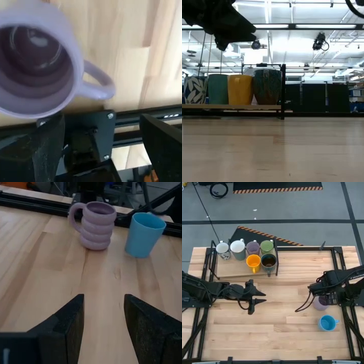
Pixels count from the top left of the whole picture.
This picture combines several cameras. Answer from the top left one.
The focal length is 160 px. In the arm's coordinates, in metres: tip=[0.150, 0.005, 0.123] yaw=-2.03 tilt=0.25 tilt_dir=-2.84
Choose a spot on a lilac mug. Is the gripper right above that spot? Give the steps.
Lilac mug: at (24, 57)
Spot straight below the gripper: (93, 90)
Offset right in the image ≈ -0.068 m
Offset up in the image ≈ 0.007 m
Image right, in the arm's axes = (cos(yaw), sin(yaw)) = (cos(-2.03), sin(-2.03)) = (-0.443, -0.896)
Image up, in the arm's axes = (-sin(yaw), cos(yaw)) = (0.896, -0.443)
Move = offset right · image right + offset up · image up = -0.068 · (-0.443, -0.896) + 0.007 · (0.896, -0.443) = (0.036, 0.058) m
Goal = tip + move = (0.150, 0.005) + (0.036, 0.058) = (0.186, 0.063) m
Distance to move = √(0.036² + 0.058²) = 0.068 m
Lined up (within 0.02 m)? 0.068 ≥ 0.02, so no
